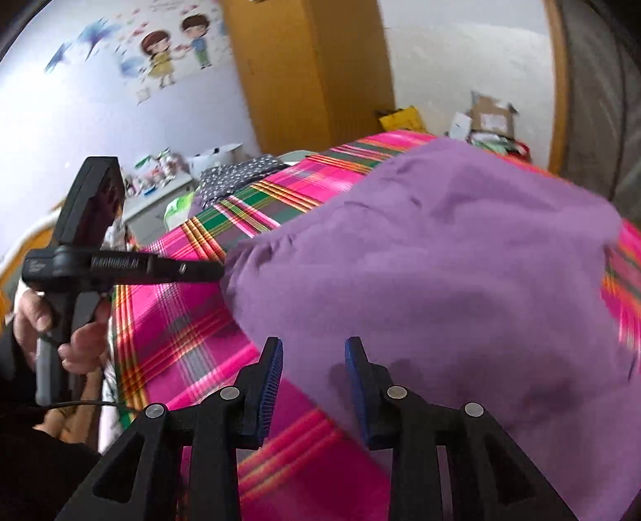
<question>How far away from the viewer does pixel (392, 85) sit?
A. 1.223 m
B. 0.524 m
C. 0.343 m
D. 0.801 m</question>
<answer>A. 1.223 m</answer>
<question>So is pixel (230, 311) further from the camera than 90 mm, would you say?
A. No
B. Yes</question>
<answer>B. Yes</answer>
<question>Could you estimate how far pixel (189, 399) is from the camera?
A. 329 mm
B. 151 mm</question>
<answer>B. 151 mm</answer>
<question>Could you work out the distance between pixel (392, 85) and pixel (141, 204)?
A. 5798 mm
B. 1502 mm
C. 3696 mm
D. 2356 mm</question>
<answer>B. 1502 mm</answer>
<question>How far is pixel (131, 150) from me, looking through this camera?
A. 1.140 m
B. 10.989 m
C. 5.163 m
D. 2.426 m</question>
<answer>A. 1.140 m</answer>
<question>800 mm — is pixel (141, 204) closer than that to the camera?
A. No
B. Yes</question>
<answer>A. No</answer>
